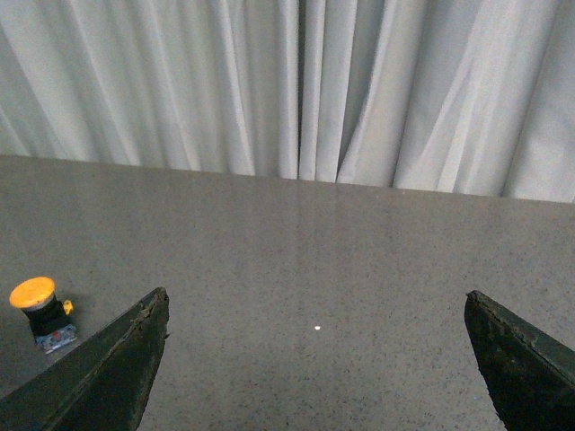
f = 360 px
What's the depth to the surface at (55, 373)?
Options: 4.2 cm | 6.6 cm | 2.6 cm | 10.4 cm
6.6 cm

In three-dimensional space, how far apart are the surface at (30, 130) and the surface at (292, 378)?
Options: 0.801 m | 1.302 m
0.801 m

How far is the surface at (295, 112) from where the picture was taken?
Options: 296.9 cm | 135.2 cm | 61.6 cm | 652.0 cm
61.6 cm

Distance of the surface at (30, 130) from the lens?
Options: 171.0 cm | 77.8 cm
77.8 cm

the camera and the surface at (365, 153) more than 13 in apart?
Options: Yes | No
Yes

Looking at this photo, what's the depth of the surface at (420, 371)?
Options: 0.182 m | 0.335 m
0.335 m

